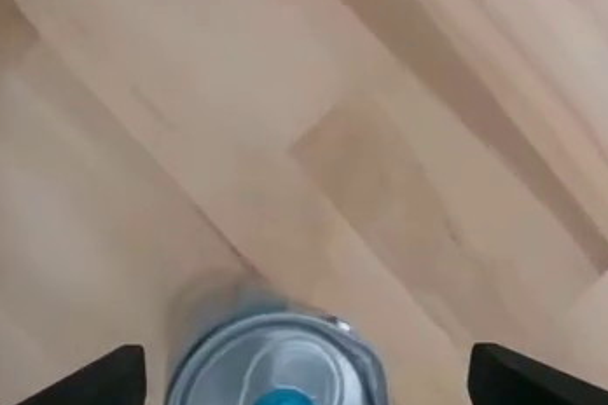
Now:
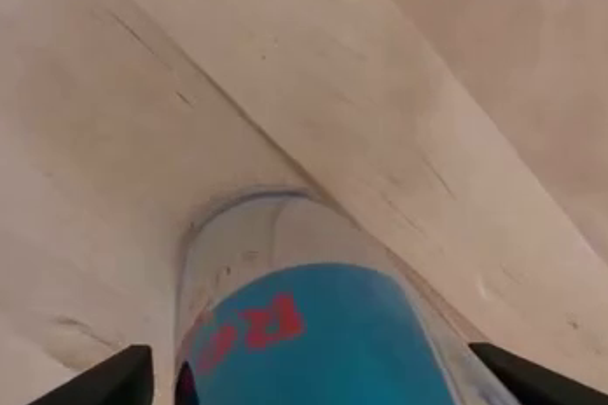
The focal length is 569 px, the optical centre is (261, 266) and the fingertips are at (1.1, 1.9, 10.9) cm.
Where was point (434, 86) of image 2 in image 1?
[331, 221]
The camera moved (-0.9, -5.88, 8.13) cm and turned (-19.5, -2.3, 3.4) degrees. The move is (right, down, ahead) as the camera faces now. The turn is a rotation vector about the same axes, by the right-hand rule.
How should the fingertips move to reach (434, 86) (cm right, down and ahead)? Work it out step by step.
In image 1: (331, 221)
Lens distortion: small
Corrected for the turn = (331, 221) rotated by (19.5, 2.3, -3.4) degrees = (353, 6)
Shift in x = 353 − 434 = -81 px
Pixels from centre = 353 − 261 = 92 px
Depth = (focal length × move right − pixels from centre × move ahead) ÷ shift = (569 × (-0.9) − 92 × 8.13) ÷ (-81) = (-512.1 − 747.96) ÷ (-81) = -1260.06 ÷ (-81) = 15.6 cm
Right of the camera = (x − centre x) × depth ÷ focal length = (434 − 261) × 15.6 ÷ 569 = 4.7 cm
Down from the camera = (y − centre y) × depth ÷ focal length = (86 − 266) × 15.6 ÷ 569 = -4.9 cm
From the fingertips = (right, down, depth) − fingertips = (4.7, -4.9, 15.6) − (1.1, 1.9, 10.9) = (3.6, -6.8, 4.7) cm
If I closed now, would that point be between the fingertips? no
